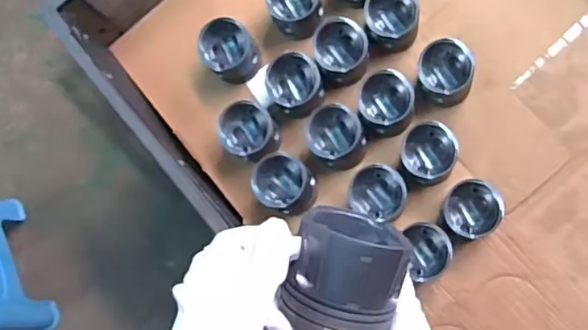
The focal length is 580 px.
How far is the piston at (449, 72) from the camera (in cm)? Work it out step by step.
Endpoints: (446, 38), (446, 107)
Physical span ~ 11.0 cm
Apparent span = 107 - 38 = 69 px
Depth = focal length * physical span / apparent span = 580 * 11.0 / 69 = 92.5 cm
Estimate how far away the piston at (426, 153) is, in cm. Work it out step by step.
Endpoints: (428, 121), (428, 186)
Physical span ~ 10.1 cm
Apparent span = 186 - 121 = 65 px
Depth = focal length * physical span / apparent span = 580 * 10.1 / 65 = 90.1 cm
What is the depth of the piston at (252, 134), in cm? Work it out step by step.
Endpoints: (217, 130), (278, 130)
Physical span ~ 9.8 cm
Apparent span = 278 - 217 = 61 px
Depth = focal length * physical span / apparent span = 580 * 9.8 / 61 = 93.2 cm
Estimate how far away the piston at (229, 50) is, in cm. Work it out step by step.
Endpoints: (228, 17), (229, 83)
Physical span ~ 10.8 cm
Apparent span = sqrt((229 - 228)**2 + (83 - 17)**2) = 66 px
Depth = focal length * physical span / apparent span = 580 * 10.8 / 66 = 94.9 cm
